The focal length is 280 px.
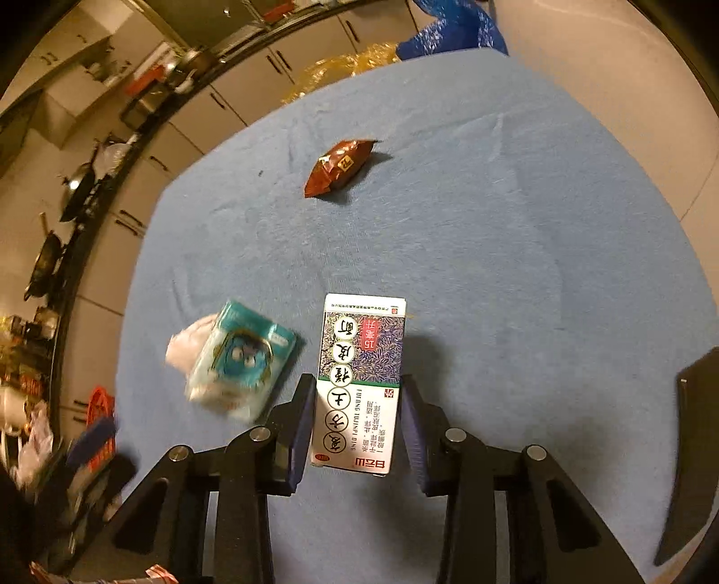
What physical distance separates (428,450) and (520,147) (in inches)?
10.28

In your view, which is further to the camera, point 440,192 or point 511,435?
point 440,192

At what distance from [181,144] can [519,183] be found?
68.72 inches

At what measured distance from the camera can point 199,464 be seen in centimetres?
6.2

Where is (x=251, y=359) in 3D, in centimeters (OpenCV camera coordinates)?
(-6.7, 3.3, 17.4)

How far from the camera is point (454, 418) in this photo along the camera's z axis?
147 mm

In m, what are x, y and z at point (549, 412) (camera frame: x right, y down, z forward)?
(0.117, 0.061, 0.126)

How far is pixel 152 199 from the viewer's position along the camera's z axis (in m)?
0.988

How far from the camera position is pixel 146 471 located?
22.1cm

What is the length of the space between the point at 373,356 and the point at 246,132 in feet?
1.521

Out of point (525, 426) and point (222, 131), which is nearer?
point (525, 426)

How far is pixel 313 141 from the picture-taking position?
289mm

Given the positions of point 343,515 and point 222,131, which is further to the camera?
point 222,131

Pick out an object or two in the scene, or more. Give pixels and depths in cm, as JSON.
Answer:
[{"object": "blue table", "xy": [516, 247], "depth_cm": 16.5}, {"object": "white medicine box", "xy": [359, 382], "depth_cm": 10.5}]

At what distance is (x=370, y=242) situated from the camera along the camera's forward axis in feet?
0.683

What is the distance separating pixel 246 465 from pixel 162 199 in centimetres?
57.9

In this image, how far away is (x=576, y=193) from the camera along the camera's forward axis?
15.7 cm

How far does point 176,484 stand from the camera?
0.048m
